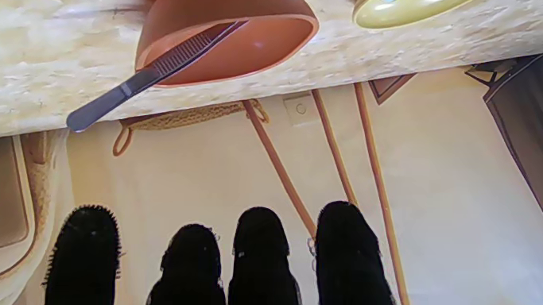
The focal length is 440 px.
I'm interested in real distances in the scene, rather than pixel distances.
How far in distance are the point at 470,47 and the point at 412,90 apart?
0.116m

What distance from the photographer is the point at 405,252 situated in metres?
0.569

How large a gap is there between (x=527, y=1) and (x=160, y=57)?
1.270 ft

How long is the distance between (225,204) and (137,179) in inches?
4.06

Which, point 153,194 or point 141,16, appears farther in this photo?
point 153,194

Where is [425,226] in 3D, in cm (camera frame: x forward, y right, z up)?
(59.2, 20.9, -10.0)

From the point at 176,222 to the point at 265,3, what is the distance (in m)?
0.337

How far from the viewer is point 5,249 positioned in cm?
39.9

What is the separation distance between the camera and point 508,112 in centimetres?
74.0

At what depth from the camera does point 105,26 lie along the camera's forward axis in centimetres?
24.5

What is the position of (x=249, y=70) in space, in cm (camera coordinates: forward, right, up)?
(27.4, -1.4, 5.3)

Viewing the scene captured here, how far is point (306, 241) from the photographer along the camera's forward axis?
0.547m

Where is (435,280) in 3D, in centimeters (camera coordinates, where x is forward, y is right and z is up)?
(56.7, 21.1, -16.4)

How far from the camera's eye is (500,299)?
0.585 m

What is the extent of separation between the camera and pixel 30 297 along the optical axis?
39.5 cm

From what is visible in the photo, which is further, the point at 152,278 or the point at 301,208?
the point at 301,208

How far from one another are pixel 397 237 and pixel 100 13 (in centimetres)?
46.8

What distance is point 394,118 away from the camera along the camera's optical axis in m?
0.639

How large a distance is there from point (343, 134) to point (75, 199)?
1.134ft

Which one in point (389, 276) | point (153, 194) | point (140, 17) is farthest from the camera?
point (389, 276)

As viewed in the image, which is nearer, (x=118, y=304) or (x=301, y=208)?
(x=118, y=304)

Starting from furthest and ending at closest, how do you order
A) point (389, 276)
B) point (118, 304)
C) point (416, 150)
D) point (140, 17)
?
point (416, 150), point (389, 276), point (118, 304), point (140, 17)

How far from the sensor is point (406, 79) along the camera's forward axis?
653mm
